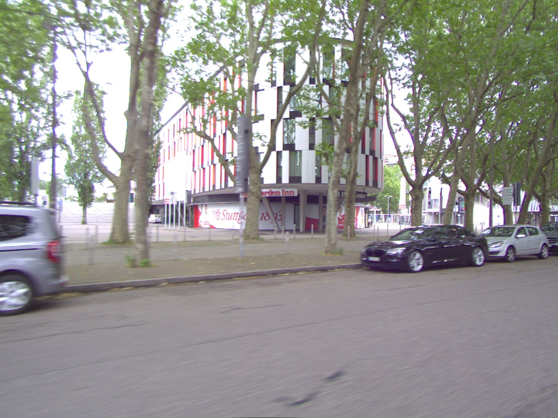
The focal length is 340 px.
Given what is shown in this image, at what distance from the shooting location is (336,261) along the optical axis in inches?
464

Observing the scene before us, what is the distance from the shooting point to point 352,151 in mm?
21795

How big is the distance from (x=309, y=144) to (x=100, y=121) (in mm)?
20686

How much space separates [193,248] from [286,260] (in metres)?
4.47

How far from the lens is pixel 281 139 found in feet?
110

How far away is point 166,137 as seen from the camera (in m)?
61.3

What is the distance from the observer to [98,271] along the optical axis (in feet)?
28.5

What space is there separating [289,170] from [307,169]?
1.81 m

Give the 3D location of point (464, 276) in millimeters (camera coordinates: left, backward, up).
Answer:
(-4829, -9102, -1691)

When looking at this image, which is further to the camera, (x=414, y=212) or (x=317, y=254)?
(x=414, y=212)

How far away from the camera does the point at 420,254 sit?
10.9m

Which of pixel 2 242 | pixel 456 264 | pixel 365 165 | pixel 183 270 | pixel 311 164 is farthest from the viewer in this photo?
pixel 365 165

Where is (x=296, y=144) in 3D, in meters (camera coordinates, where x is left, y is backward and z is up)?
(-1.69, -32.57, 5.85)

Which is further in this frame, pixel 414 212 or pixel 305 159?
pixel 305 159

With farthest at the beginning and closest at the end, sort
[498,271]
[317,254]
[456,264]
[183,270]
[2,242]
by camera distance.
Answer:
[317,254]
[456,264]
[498,271]
[183,270]
[2,242]

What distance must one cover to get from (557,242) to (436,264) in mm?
9042

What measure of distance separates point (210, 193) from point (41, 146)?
1971 cm

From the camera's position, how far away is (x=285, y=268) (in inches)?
417

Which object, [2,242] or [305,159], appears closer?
[2,242]

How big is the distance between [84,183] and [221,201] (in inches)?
1175

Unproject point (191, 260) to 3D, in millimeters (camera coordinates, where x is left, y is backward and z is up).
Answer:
(2827, -11003, -1587)

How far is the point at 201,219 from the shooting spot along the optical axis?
48509 millimetres

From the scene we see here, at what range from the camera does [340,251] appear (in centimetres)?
1385
